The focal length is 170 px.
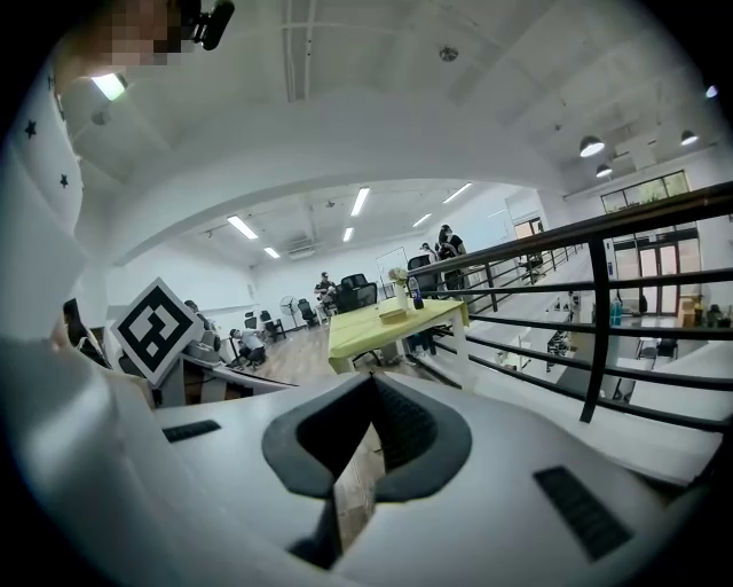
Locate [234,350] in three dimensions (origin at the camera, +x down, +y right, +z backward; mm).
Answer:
(1563, -3526, -3690)

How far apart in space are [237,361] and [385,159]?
5.19 m

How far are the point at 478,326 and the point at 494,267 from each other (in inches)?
36.98

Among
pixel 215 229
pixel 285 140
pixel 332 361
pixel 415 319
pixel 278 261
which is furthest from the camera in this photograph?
pixel 278 261

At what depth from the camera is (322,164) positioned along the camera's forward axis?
4.989 ft

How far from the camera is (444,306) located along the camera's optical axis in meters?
1.00

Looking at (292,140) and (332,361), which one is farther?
(292,140)

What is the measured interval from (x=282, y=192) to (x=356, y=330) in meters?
1.64

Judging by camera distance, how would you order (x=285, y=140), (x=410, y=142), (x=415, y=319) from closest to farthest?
(x=415, y=319)
(x=285, y=140)
(x=410, y=142)

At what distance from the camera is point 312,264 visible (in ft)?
18.46

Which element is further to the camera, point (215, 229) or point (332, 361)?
point (215, 229)

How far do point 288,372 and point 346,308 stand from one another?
5.717 ft

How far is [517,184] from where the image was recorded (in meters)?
2.47

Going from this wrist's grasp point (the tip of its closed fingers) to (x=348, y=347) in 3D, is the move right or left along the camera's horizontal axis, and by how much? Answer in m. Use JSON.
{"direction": "left", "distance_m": 0.096}

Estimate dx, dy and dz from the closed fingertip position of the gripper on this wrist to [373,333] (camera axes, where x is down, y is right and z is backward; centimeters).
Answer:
(17.4, 2.8, -78.9)

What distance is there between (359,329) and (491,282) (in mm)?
2126

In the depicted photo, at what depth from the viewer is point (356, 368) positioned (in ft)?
7.01

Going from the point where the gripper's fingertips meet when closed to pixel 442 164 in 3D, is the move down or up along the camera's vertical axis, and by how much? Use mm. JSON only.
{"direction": "up", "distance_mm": 1713}

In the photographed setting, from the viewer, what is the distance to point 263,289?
547.4 cm

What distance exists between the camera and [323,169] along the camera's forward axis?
153.6cm

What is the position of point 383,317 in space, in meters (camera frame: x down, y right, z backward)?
(0.161, 0.079, -1.023)

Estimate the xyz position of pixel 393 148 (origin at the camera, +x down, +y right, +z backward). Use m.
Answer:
(-1.636, 0.271, -1.663)

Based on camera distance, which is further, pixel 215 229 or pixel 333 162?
pixel 215 229

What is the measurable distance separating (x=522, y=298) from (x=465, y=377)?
2.28 m

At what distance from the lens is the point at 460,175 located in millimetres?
2057

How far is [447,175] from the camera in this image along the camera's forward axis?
82.00 inches

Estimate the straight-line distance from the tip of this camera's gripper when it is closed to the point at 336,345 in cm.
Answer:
78.2
